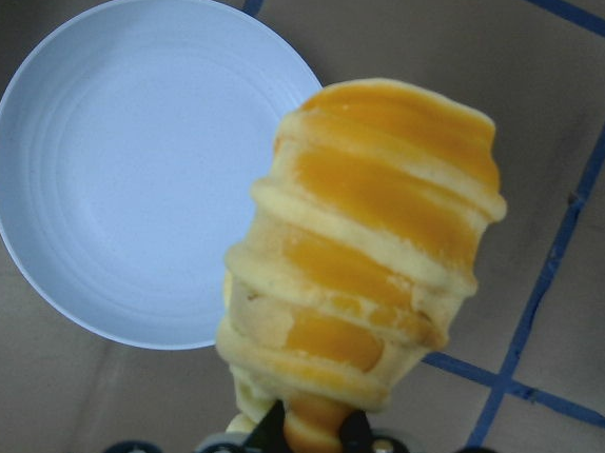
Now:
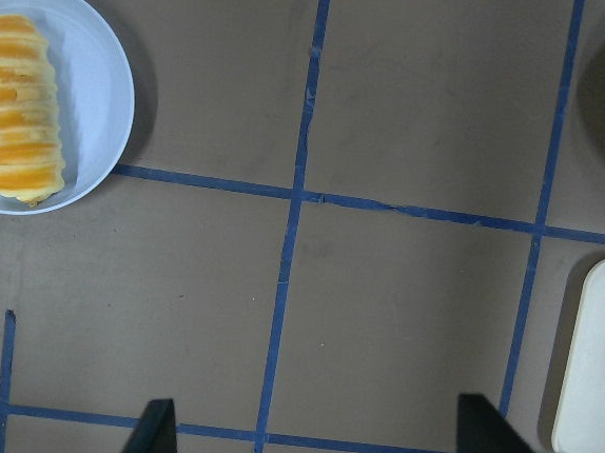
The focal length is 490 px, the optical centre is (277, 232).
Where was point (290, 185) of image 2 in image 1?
[495, 370]
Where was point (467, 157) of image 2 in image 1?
out of view
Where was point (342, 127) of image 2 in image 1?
[584, 310]
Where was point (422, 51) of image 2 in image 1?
out of view
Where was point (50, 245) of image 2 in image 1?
[152, 378]
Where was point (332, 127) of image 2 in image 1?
[572, 307]
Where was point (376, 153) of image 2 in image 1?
out of view
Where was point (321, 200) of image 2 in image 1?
[531, 398]
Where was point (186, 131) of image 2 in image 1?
hidden
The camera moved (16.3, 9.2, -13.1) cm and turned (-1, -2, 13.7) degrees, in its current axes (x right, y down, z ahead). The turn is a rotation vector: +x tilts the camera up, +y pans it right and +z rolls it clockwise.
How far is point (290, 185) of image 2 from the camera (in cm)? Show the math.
Same point in image 1: (495, 370)
Lens distortion: small
With the camera's turn undone = (495, 370) rotated by (1, 2, -13.7) degrees = (541, 305)
Shift in x = 541 - 290 = 251 px
Pixels from centre = 541 - 277 = 264 px
Depth = (focal length * move right - pixels from centre * move ahead) / shift = (490 * 16.3 - 264 * (-13.1)) / 251 = (7987 - (-3458.4)) / 251 = 11445.4 / 251 = 45.6 cm
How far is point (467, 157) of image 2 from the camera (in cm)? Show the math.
Same point in image 1: out of view, so can't triangulate
Estimated depth: about 46.2 cm
